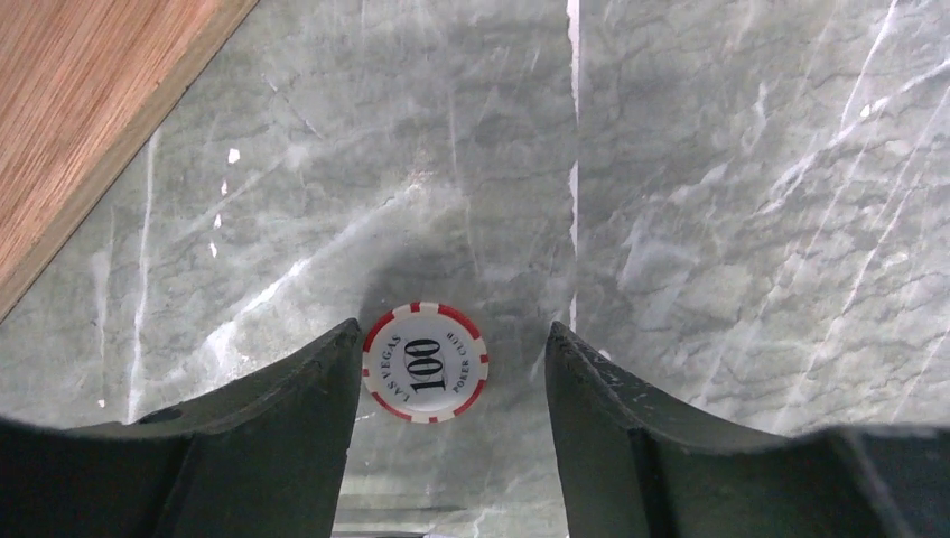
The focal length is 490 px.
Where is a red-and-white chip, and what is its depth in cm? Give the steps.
Pixel: (424, 346)
Opposite edges: (425, 303), (425, 423)
Apparent size = 423 - 303 = 120 px
Physical size ≈ 4.0 cm
Distance = focal length * physical size / apparent size = 490 * 4.0 / 120 = 16.3 cm
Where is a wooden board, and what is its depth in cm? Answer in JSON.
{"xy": [103, 58], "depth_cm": 12.5}
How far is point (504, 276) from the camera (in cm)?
14.9
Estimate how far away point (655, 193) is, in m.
0.14
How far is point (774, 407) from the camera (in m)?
0.16
